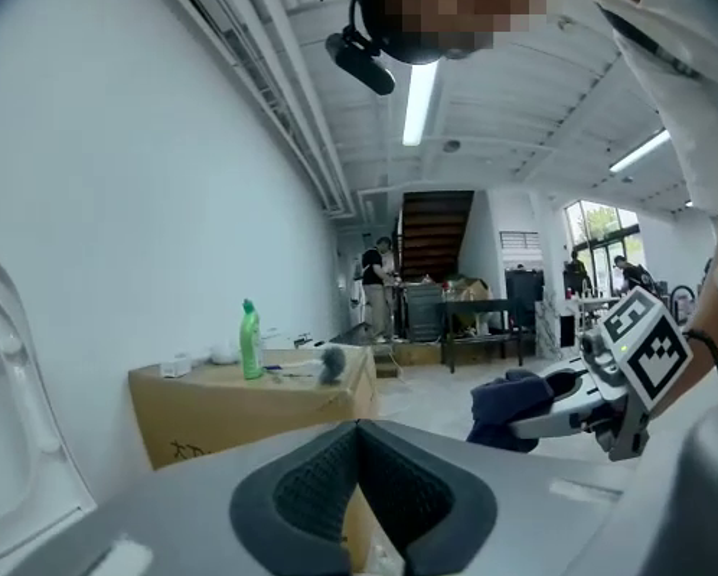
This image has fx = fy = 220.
* **far object pixel (381, 257) vs pixel (467, 228):** pixel (467, 228)
* **pixel (227, 280)-pixel (490, 326) closer to camera:** pixel (227, 280)
* **camera-to-pixel (241, 228) distance (m):** 1.3
* **depth reading for pixel (413, 315) (m):** 3.0
* **pixel (424, 299) depth value (m):** 3.0
* **pixel (413, 315)–pixel (381, 257) distance (m):** 1.0
